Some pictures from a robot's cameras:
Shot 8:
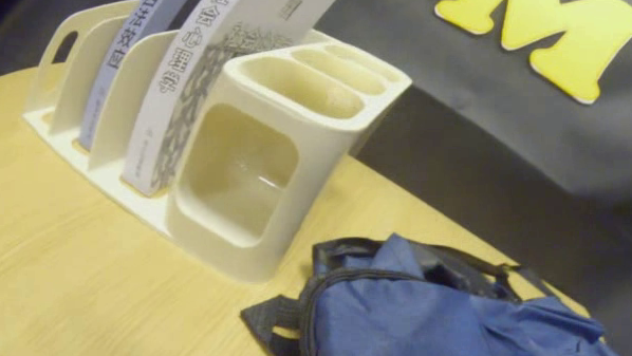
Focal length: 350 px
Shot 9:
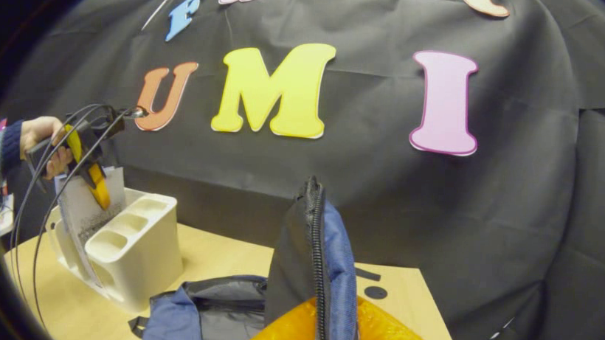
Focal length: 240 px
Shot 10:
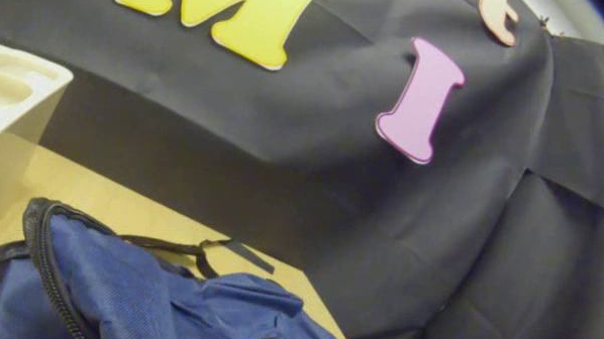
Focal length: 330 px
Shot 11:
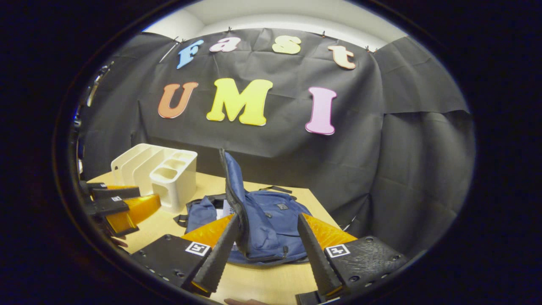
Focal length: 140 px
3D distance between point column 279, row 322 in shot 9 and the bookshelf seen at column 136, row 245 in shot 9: 36.7 centimeters.
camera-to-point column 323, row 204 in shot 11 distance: 78.9 centimeters.
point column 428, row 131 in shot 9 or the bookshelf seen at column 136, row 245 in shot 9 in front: The bookshelf seen at column 136, row 245 in shot 9.
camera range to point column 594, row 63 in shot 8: 47.9 centimeters.
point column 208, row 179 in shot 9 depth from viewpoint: 70.8 centimeters.
